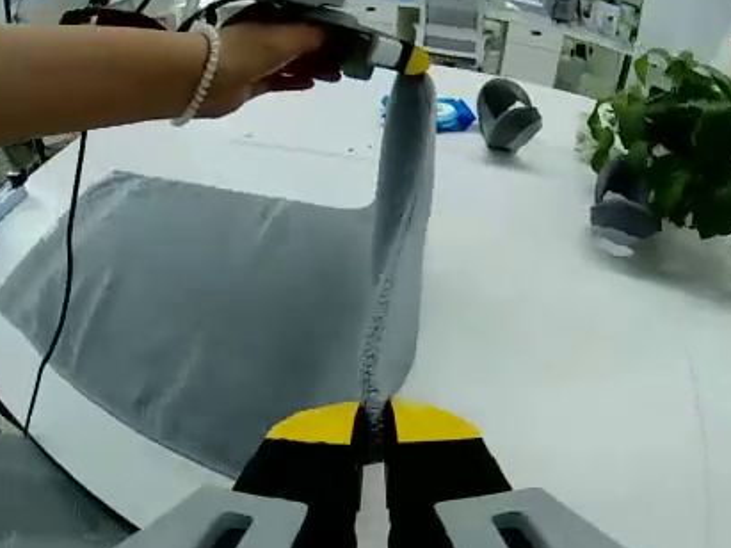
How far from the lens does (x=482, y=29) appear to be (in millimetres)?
2111

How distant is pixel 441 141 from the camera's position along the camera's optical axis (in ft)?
2.083

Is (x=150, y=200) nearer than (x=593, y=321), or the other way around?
(x=593, y=321)

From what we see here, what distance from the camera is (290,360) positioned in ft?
1.111

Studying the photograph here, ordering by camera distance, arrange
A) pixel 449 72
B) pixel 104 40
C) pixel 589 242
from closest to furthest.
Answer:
1. pixel 104 40
2. pixel 589 242
3. pixel 449 72

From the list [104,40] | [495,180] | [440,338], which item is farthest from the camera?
[495,180]

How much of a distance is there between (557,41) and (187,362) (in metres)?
2.799

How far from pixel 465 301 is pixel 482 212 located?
0.163 m

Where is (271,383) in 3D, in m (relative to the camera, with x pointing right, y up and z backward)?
(-0.084, -0.100, -0.322)

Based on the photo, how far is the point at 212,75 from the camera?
160 millimetres

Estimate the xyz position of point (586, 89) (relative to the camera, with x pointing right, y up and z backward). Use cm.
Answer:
(237.2, 189.3, -315.3)

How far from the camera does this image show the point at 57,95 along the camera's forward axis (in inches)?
4.09

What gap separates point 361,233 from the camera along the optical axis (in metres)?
0.460

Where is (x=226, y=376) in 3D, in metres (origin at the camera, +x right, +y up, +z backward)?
(-0.127, -0.096, -0.322)

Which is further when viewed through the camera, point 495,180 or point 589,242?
point 495,180

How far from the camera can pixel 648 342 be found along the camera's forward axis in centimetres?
34.4

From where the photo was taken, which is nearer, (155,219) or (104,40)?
(104,40)

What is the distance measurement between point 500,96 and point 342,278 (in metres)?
0.502

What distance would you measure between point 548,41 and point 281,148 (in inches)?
95.50

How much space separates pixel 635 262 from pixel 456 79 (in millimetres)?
701

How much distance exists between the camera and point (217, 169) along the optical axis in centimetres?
55.8

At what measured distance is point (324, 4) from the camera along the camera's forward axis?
0.181m

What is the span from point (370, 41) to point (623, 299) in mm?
410
